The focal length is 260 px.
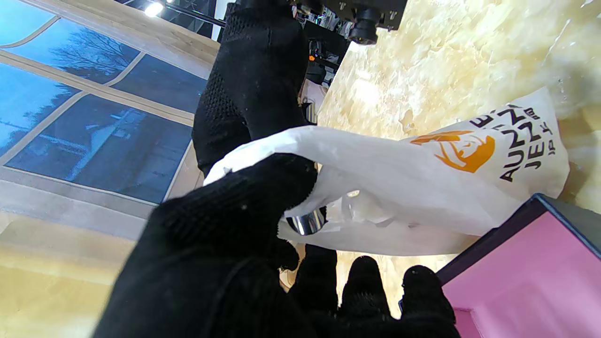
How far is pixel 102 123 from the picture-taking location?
472 millimetres

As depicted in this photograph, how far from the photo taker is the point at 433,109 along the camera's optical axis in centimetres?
34.3

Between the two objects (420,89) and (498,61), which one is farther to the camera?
(420,89)

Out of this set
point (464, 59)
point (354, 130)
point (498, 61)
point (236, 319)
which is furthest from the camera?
point (354, 130)

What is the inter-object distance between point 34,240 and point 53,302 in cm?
8.3

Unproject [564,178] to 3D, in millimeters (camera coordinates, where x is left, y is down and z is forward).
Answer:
(-180, 3, 170)

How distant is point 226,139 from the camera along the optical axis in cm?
15.4

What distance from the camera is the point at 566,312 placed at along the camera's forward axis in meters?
0.167

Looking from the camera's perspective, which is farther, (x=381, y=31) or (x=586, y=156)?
(x=381, y=31)

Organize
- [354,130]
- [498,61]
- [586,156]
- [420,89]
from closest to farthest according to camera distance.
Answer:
[586,156]
[498,61]
[420,89]
[354,130]

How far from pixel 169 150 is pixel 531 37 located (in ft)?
1.786

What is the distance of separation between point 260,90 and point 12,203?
0.408m

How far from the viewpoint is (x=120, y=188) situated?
39.8 centimetres

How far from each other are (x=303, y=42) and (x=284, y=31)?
0.041ft

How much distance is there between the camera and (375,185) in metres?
0.112

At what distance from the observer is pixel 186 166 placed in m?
0.486

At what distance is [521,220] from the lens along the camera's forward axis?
149 millimetres

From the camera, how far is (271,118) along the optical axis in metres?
0.135

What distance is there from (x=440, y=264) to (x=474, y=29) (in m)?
0.283

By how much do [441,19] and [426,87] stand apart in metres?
0.109

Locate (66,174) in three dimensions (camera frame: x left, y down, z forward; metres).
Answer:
(0.343, 0.002, 0.377)

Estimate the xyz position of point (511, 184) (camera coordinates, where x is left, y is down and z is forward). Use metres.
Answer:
(-0.128, 0.007, 0.152)

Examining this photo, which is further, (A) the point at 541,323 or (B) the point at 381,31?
(B) the point at 381,31
